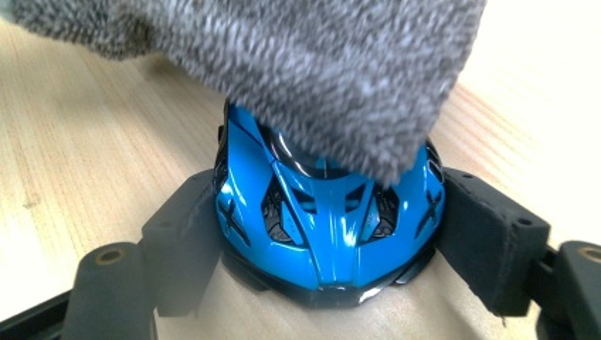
**Question:** closer to camera: the blue toy car @ (326, 218) or the spot at (169, 186)? Answer in a sentence.
**Answer:** The blue toy car @ (326, 218) and the spot at (169, 186) differ in depth, and the closer of them is the blue toy car @ (326, 218).

**Question:** Which object, the spot at (349, 262) or the spot at (471, 316), has more distance to the camera? Answer in a sentence.
**Answer:** Of the pair the spot at (349, 262) and the spot at (471, 316), the one farther out is the spot at (471, 316).

**Question:** What's the depth of the spot at (187, 112) in this frame? Answer in a sentence.
**Answer:** The spot at (187, 112) is at a depth of 0.133 m.

**Question:** Distance of the spot at (228, 224) from the lens? Answer in a sentence.
**Answer:** The distance from the camera to the spot at (228, 224) comes out to 0.076 m.

**Question:** What's the range from the camera to the spot at (420, 116)? Answer in a sentence.
**Answer:** The camera depth at the spot at (420, 116) is 0.076 m.

**Question:** how far between the spot at (260, 302) and the spot at (471, 316)
Answer in a sentence.
**Answer:** The distance separating the spot at (260, 302) and the spot at (471, 316) is roughly 0.064 m.

